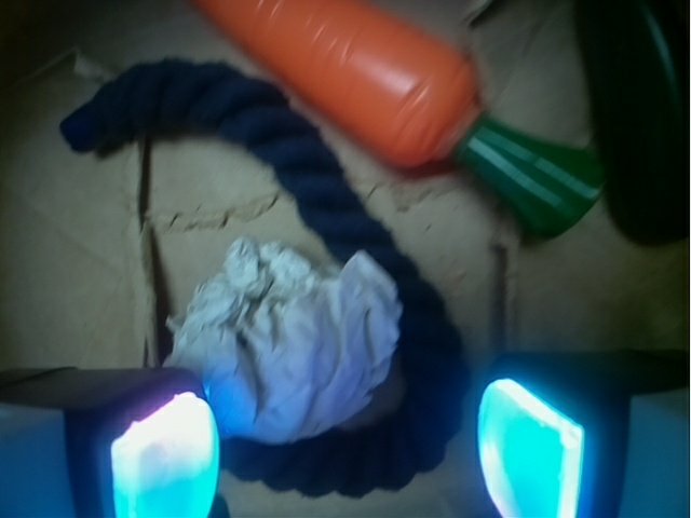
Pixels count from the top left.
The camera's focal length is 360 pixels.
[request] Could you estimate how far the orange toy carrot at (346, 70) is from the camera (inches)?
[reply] About 3.1in.
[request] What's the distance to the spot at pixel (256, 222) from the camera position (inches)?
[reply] About 4.2in.
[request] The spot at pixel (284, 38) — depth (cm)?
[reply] About 8.4cm.
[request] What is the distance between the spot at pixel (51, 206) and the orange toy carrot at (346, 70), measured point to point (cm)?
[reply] About 10.9cm.
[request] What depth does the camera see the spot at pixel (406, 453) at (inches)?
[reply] About 3.7in.
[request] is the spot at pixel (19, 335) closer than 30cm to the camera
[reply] Yes.
